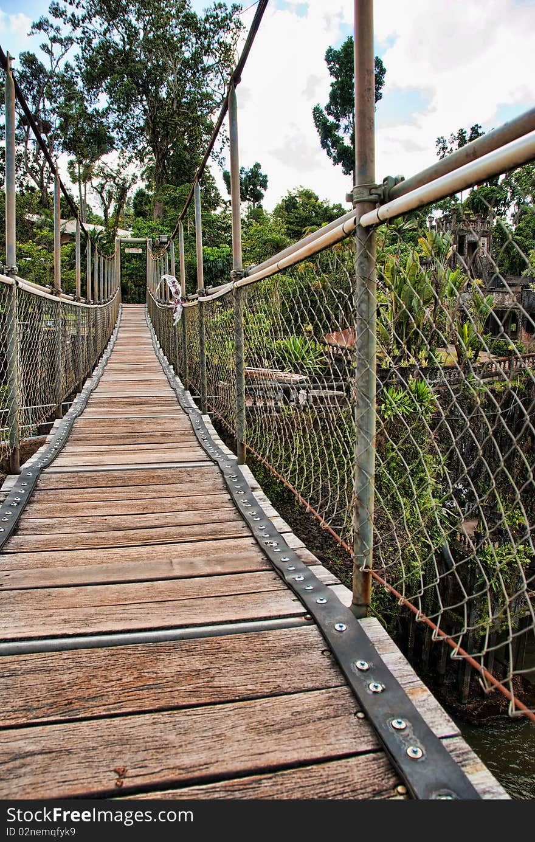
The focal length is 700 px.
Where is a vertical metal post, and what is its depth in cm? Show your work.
Pixel: (238, 269)
Edges: (231, 87), (242, 461)
Size in pixels = √((242 − 231)² + (461 − 87)²) = 374 px
Actual size ≈ 215.0 cm
Distance = focal length × actual size ÷ size in pixels = 700 × 215.0 ÷ 374 = 402.4 cm
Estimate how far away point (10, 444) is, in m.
3.725
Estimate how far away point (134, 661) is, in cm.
207.7
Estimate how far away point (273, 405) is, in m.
3.963
